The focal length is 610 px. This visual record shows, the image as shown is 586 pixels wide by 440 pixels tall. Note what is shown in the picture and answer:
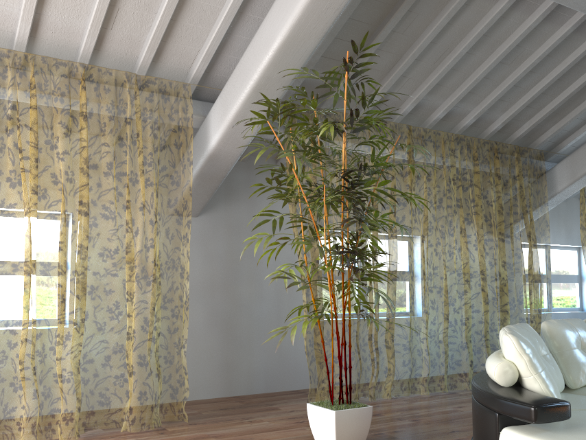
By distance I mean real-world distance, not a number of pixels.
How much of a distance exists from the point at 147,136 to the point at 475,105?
6.37 m

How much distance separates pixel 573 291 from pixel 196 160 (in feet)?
20.9

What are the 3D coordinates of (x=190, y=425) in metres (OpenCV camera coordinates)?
(-0.75, 1.50, 4.40)

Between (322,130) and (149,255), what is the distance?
701 cm

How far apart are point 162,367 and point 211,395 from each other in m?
4.72

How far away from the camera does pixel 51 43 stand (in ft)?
13.8

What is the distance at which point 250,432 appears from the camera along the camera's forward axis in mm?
4183

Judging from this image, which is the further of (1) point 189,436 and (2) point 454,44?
(2) point 454,44

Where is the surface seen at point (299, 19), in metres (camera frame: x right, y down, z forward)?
(0.04, -1.25, 3.84)

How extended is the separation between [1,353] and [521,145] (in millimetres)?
8766

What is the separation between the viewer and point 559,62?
5900mm

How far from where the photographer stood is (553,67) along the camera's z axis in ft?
19.5

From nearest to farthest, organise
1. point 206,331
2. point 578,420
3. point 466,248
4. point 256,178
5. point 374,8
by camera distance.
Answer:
point 578,420 → point 374,8 → point 206,331 → point 256,178 → point 466,248

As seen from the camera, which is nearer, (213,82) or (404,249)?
(213,82)

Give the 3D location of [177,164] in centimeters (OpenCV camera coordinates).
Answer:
(-205, -98, 1073)

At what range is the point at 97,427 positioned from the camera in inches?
374

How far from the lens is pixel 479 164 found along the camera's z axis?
1061 cm

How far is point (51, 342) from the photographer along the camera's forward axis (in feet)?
33.5

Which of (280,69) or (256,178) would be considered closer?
(280,69)

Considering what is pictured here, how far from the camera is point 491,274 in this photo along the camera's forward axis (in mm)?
10777

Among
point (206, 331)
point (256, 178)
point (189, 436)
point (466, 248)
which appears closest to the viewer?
point (189, 436)

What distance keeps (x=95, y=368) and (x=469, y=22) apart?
8029 millimetres

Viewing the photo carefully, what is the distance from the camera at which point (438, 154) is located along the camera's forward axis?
1044cm
